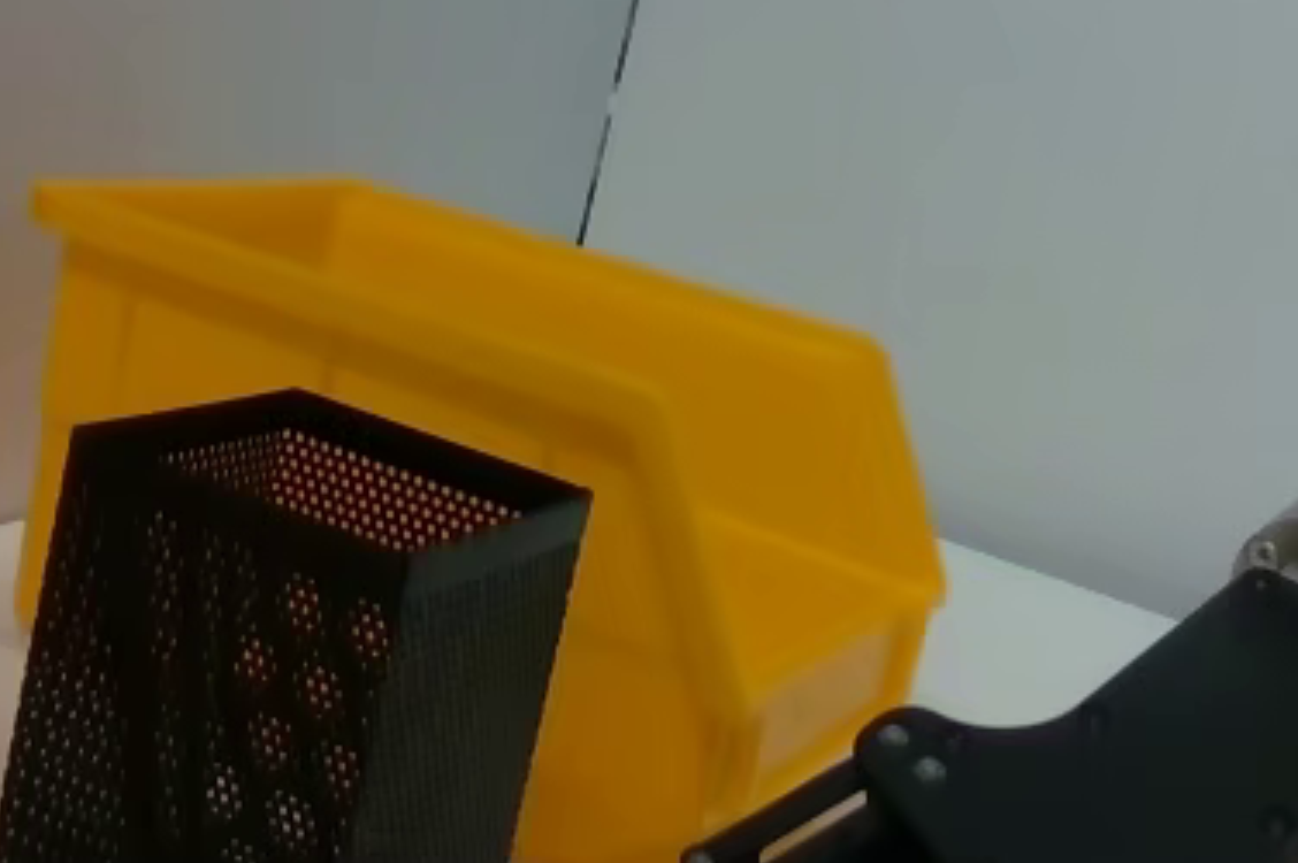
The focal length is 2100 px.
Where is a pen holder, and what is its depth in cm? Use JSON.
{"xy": [267, 733], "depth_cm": 35.3}
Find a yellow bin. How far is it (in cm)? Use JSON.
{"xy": [529, 422], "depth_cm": 46.7}
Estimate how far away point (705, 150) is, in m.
0.901
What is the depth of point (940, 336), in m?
0.866
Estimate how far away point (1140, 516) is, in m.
0.839
